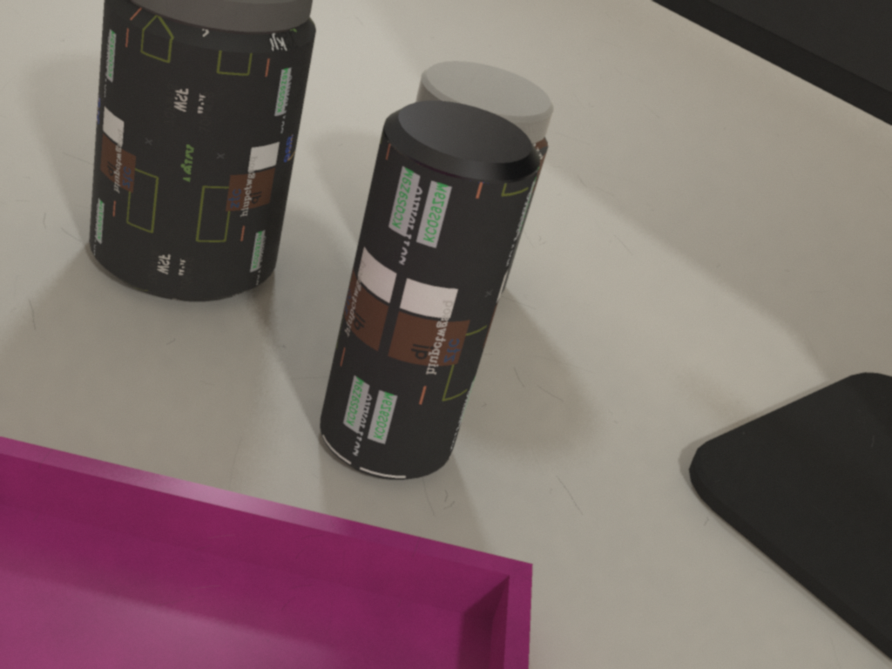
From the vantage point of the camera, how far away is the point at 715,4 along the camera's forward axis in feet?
1.603

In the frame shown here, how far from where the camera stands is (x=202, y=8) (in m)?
0.410

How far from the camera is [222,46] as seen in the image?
41.7 centimetres

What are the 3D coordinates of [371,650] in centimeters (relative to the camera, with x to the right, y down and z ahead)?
(-2.3, 9.8, 34.8)

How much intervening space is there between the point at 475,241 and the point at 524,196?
2.2cm

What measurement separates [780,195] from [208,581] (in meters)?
0.517

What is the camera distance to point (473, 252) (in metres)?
0.362

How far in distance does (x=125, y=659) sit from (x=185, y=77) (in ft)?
0.705

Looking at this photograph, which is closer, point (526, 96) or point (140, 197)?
point (140, 197)

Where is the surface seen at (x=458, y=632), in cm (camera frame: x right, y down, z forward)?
(0.4, 9.7, 36.2)

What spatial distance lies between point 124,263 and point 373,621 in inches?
7.94

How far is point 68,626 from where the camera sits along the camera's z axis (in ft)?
1.079

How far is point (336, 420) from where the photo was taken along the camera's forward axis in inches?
16.21

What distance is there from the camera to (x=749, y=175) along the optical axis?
2.489 feet

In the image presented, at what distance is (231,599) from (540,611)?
105mm

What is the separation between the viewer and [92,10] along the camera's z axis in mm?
731

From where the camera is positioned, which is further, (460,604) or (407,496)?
(407,496)

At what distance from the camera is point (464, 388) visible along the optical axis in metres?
0.405

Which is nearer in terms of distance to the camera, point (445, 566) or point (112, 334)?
point (445, 566)

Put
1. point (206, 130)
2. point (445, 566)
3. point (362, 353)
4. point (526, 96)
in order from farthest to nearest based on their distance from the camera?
point (526, 96) > point (206, 130) > point (362, 353) > point (445, 566)

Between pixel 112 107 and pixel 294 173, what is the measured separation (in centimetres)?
17.3

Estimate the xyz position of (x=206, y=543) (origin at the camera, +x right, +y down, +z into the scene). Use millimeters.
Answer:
(-78, 68, 363)

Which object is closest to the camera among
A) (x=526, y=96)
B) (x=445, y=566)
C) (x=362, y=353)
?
(x=445, y=566)
